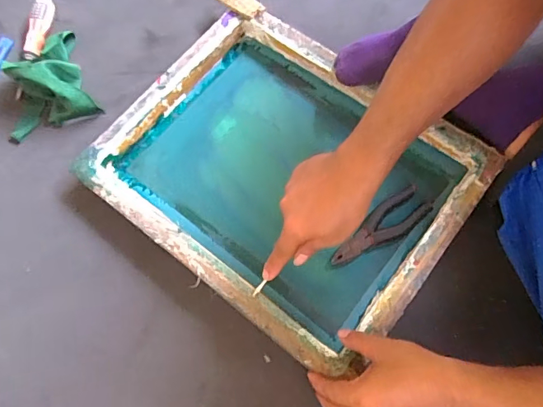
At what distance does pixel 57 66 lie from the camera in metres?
0.685

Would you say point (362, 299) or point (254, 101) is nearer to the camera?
point (362, 299)

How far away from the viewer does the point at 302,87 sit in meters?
0.646

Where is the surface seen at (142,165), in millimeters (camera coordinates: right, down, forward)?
(-179, -53, 646)

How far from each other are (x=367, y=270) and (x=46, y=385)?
0.428 m

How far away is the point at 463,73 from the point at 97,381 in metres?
0.555

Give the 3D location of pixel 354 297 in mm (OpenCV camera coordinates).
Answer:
(107, 120, 554)

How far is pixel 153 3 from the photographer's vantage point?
2.497 ft

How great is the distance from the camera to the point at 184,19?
0.723 meters

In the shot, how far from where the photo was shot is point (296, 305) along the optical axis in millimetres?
551

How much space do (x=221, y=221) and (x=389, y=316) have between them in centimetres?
25.3

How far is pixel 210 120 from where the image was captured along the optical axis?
658 mm

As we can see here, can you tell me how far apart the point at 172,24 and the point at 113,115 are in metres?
0.179

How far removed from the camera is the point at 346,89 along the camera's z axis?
61.7 cm

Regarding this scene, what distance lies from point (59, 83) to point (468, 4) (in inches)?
21.60

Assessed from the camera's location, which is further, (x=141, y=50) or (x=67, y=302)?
(x=141, y=50)

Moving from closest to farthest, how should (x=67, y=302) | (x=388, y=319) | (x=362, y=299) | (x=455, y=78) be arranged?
(x=455, y=78) → (x=388, y=319) → (x=362, y=299) → (x=67, y=302)

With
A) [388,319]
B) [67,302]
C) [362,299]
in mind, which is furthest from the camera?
[67,302]

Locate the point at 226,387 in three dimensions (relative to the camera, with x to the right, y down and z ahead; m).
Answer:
(-0.051, 0.223, 0.546)

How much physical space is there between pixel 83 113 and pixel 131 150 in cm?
9.7

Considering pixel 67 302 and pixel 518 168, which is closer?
pixel 518 168

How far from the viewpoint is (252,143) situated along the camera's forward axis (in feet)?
2.095

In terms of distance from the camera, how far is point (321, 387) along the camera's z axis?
1.578ft
